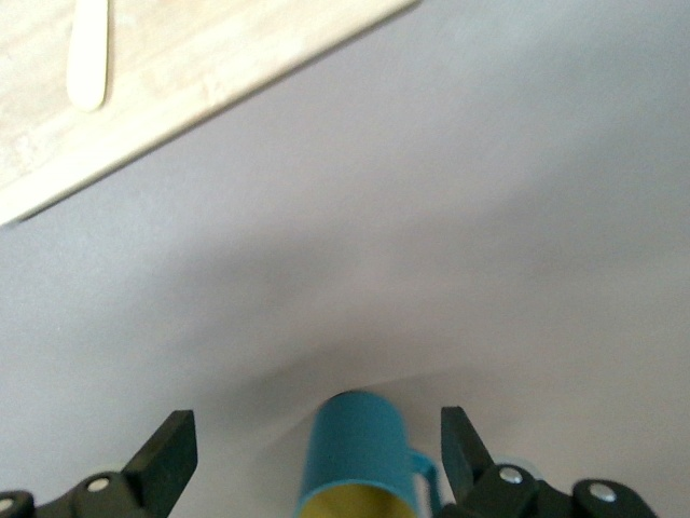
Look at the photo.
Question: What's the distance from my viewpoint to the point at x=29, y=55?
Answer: 25.4 centimetres

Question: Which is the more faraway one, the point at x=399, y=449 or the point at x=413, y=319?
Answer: the point at x=413, y=319

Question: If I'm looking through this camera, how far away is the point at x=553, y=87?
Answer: 26.6 centimetres

